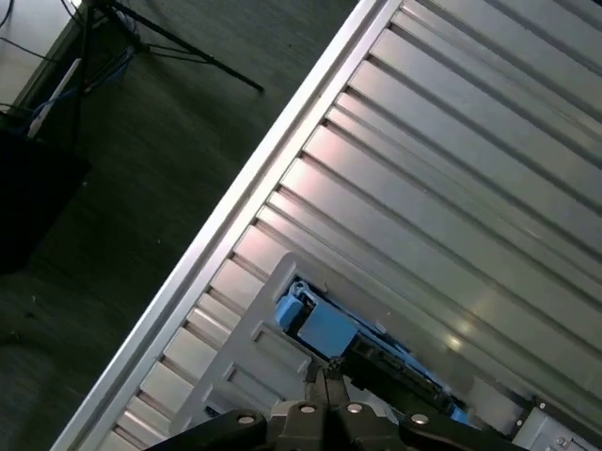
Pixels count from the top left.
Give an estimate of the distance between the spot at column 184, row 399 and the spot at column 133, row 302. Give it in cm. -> 92.0
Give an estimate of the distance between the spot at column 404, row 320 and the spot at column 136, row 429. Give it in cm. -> 27.6
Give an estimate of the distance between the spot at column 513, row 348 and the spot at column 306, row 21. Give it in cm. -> 120.9
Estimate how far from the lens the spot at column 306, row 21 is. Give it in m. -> 1.233
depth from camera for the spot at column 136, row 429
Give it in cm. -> 35.1
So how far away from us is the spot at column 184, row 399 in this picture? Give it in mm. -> 351
